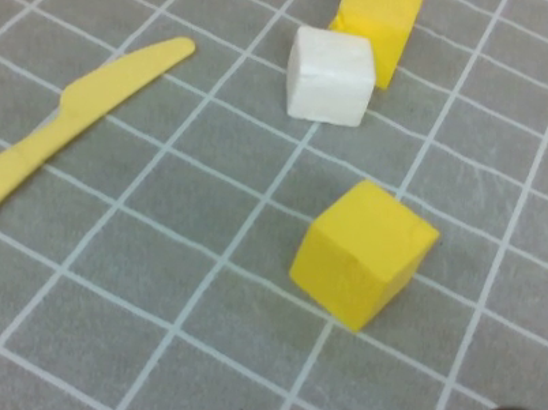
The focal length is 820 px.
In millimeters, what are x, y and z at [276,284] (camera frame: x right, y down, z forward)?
(1, 31, 323)

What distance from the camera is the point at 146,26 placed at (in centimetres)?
40.3

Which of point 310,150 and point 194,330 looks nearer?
point 194,330

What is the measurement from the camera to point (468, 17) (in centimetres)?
46.8

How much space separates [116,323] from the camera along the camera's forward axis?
0.295m

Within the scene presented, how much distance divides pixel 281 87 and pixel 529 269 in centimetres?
13.8

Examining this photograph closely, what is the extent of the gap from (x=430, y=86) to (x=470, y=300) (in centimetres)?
12.7

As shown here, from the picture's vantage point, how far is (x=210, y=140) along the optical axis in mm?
364

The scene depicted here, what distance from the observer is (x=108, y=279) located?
1.004 ft

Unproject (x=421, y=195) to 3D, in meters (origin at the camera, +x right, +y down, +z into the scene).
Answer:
(0.065, -0.004, 0.373)

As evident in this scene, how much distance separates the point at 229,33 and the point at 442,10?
126 mm

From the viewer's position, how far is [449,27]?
1.500 ft

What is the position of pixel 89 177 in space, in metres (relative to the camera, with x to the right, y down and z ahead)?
(-0.076, -0.011, 0.335)

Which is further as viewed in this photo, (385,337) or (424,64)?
(424,64)

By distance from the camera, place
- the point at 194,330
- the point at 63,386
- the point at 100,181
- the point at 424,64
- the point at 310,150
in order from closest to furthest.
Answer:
the point at 63,386 → the point at 194,330 → the point at 100,181 → the point at 310,150 → the point at 424,64

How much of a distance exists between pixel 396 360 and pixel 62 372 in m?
0.124

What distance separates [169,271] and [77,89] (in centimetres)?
10.0

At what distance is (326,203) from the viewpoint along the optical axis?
0.356 meters

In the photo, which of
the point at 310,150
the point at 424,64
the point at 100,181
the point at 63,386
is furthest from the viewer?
the point at 424,64

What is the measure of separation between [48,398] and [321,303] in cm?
10.9

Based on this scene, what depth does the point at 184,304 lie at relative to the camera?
307 millimetres

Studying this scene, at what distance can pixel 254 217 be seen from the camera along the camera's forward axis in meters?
0.342

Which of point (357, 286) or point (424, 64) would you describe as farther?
point (424, 64)
